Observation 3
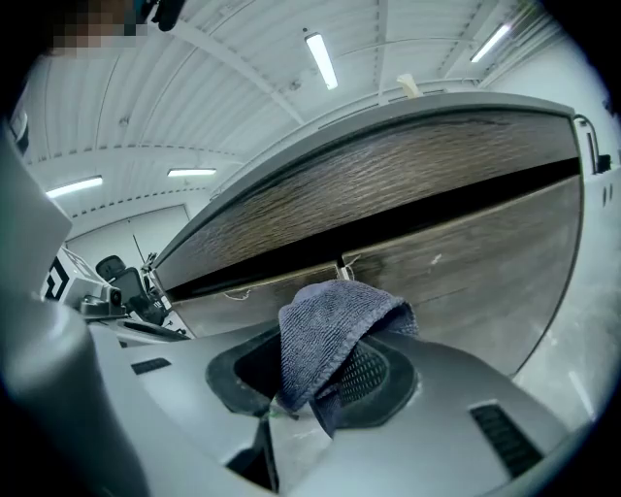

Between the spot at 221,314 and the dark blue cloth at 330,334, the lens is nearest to the dark blue cloth at 330,334.
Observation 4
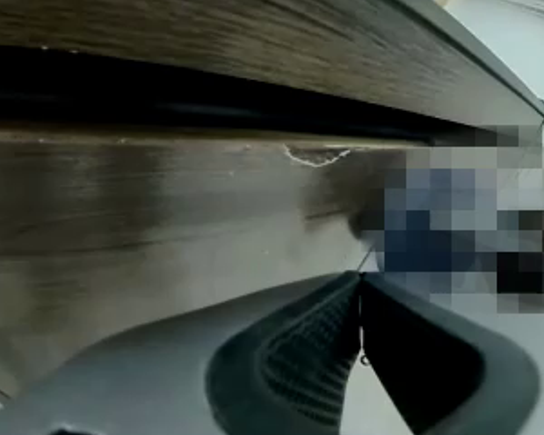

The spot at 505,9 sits 243.6 centimetres from the camera.
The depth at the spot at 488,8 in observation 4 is 264.4 centimetres.
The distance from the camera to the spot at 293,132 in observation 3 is 297.6 centimetres.
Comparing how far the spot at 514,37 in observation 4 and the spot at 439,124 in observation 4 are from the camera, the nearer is the spot at 439,124 in observation 4.
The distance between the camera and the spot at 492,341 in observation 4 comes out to 5.5 centimetres.
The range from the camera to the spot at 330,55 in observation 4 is 10.2 centimetres.
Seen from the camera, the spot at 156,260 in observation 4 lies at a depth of 15.6 centimetres.
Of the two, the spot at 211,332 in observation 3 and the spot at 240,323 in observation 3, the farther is the spot at 211,332 in observation 3.
